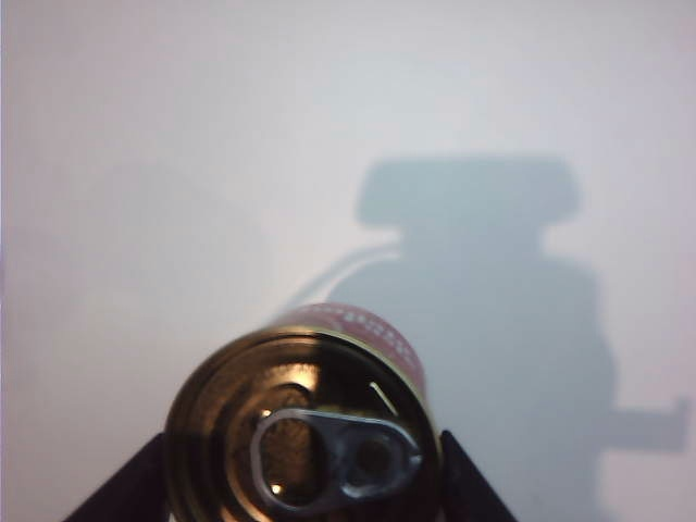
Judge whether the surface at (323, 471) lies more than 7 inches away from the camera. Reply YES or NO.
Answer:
NO
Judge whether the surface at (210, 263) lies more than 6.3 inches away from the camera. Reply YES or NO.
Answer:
YES
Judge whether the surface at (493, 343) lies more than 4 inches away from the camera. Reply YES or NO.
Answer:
YES
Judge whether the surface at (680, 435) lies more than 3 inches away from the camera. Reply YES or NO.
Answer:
YES
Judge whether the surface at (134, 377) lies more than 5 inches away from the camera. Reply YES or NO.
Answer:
YES
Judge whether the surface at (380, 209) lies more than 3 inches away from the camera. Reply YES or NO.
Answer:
YES
